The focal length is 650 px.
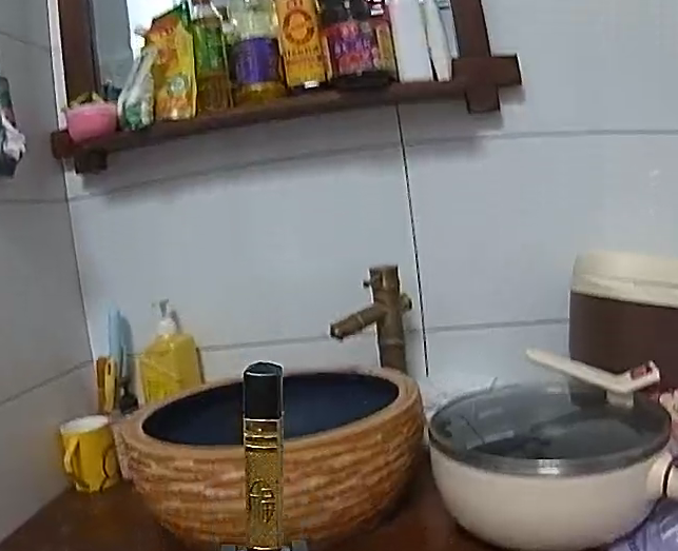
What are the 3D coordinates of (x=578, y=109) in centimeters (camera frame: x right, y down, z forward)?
(38.3, -27.7, 97.1)

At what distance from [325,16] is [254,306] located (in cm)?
48.1

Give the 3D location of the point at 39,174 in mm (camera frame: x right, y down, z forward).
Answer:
(-498, -188, 1011)

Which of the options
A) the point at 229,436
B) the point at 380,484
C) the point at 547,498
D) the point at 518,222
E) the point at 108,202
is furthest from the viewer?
the point at 108,202

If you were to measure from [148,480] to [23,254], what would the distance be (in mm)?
469

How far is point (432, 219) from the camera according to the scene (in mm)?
1016

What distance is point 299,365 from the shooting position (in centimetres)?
106.2

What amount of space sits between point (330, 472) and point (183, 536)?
0.673 feet

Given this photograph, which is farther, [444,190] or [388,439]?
[444,190]

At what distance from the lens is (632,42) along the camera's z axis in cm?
94.6

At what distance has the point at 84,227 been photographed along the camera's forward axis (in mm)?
1093

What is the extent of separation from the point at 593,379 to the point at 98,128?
80.8 centimetres

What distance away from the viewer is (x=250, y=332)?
106.8 centimetres

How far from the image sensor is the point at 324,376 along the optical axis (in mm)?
952

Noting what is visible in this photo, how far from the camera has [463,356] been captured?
3.374ft

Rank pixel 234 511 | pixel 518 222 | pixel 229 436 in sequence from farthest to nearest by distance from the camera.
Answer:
pixel 518 222 → pixel 229 436 → pixel 234 511

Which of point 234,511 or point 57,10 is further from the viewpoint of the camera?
point 57,10

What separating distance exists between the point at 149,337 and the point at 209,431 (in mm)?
267

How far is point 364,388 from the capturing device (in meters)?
0.902

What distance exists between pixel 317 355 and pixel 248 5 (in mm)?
578

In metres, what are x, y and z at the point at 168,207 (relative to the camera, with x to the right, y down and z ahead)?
(-0.285, -0.121, 1.071)

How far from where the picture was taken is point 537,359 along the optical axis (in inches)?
27.12

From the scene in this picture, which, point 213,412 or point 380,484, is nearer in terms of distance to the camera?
point 380,484
